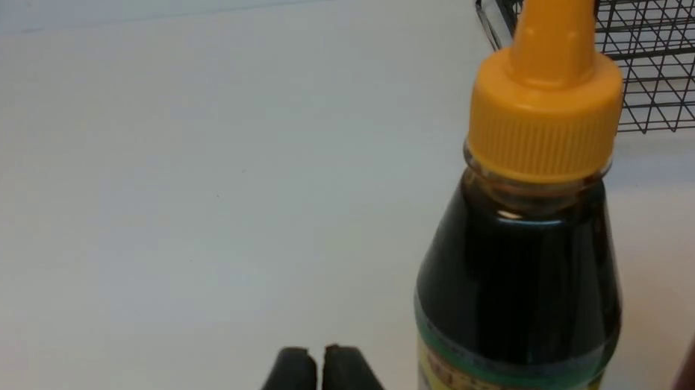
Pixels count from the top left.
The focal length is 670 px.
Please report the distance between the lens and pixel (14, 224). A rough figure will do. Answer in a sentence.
That's 0.36m.
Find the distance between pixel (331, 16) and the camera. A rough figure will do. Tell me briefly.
0.53m, roughly.
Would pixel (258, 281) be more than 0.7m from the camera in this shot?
No.
